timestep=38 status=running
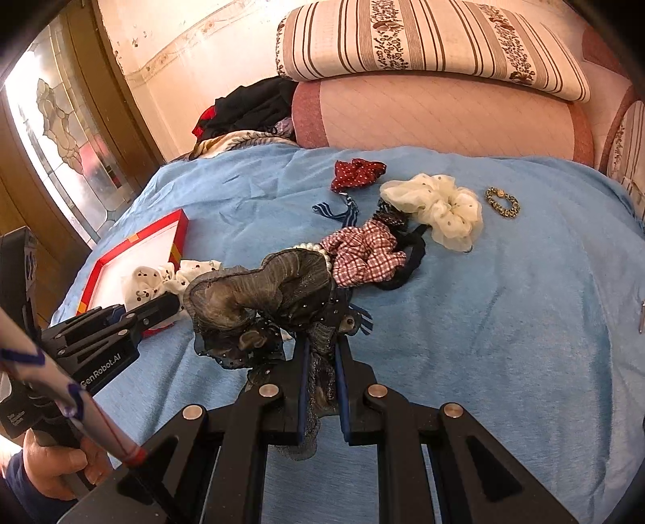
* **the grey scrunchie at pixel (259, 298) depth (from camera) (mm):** 114
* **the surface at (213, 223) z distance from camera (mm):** 398
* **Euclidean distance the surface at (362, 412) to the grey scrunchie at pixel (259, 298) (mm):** 70
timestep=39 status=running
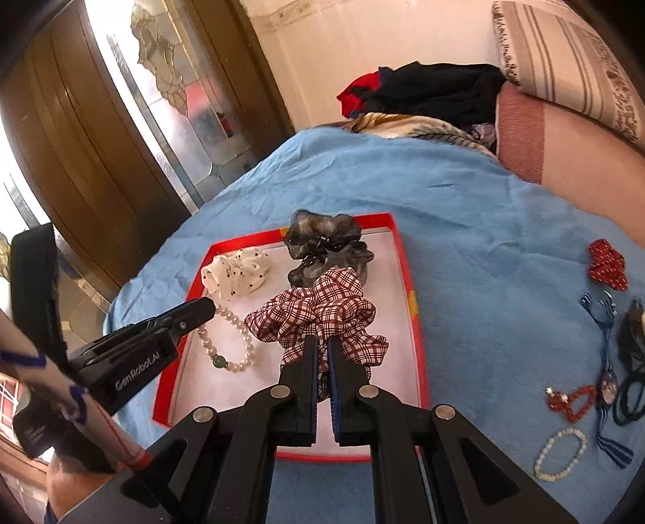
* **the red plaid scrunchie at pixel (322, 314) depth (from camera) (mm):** 131
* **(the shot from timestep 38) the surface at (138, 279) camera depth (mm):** 159
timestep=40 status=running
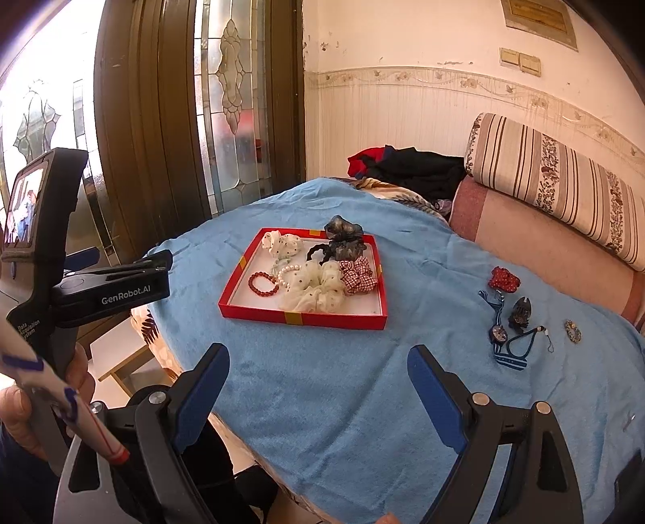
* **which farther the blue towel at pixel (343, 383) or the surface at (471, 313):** surface at (471, 313)
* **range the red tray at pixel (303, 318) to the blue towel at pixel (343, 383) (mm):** 115
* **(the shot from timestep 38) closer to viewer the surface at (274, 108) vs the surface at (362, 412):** surface at (362, 412)
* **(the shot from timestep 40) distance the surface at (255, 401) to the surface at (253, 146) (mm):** 1113
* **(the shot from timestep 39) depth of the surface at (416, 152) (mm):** 408
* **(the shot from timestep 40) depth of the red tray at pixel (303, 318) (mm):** 367
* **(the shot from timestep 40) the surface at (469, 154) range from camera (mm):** 563
